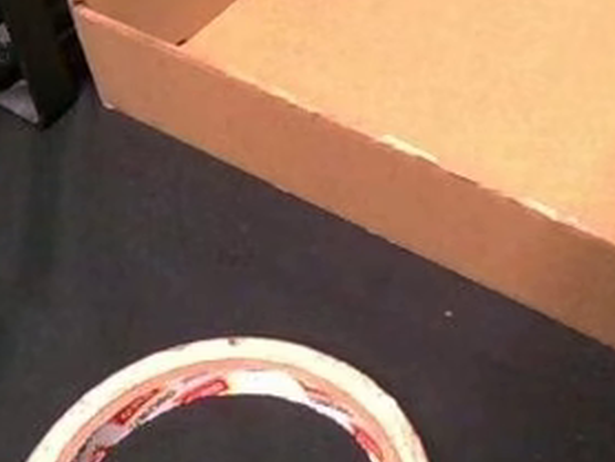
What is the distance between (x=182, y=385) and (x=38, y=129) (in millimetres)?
109

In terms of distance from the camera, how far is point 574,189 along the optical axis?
0.253m

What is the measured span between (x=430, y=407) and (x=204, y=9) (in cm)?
16.7

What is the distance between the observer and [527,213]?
203 mm

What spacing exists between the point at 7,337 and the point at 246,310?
61 mm

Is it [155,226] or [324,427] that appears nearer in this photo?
[324,427]

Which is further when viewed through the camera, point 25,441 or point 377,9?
point 377,9

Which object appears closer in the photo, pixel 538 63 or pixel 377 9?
pixel 538 63

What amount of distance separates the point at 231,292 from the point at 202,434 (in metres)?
0.041

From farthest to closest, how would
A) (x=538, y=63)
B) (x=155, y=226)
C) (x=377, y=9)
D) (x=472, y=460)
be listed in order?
1. (x=377, y=9)
2. (x=538, y=63)
3. (x=155, y=226)
4. (x=472, y=460)

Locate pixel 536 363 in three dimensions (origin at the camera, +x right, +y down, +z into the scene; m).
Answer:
(0.058, 0.034, 0.217)

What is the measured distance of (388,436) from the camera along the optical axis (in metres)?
0.199

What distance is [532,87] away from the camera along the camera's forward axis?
28.4 centimetres

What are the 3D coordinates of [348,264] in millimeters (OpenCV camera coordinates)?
(12, 9, 241)

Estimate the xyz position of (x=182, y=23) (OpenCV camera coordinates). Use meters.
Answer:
(-0.041, -0.070, 0.301)

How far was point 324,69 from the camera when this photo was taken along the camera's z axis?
293 mm

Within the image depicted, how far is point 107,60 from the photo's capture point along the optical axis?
269mm

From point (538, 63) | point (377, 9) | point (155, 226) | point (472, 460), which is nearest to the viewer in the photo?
point (472, 460)

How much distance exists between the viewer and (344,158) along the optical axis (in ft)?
0.759

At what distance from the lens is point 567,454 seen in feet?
0.658

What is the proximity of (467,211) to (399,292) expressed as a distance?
32 millimetres

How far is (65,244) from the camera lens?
251mm

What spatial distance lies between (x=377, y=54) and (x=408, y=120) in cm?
3.4
